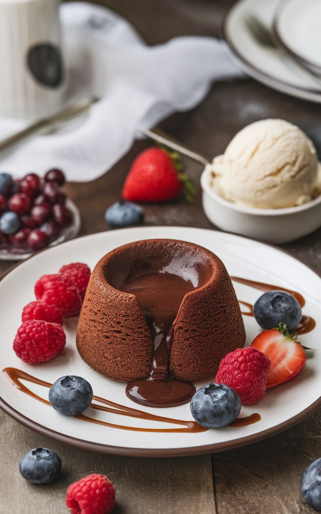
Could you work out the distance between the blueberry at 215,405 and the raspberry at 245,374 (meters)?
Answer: 0.017 m
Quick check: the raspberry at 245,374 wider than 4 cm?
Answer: no
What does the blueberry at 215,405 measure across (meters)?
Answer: 0.018 m
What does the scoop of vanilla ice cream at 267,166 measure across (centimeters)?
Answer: 5.1 cm
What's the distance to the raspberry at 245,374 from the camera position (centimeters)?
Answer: 32.0 cm
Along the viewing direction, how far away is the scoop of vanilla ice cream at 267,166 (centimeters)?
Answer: 42.6 cm
